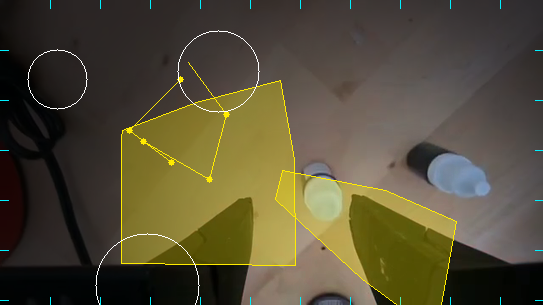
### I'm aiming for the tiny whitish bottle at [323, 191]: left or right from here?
Right.

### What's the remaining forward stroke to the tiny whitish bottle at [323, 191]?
~1.8 cm.

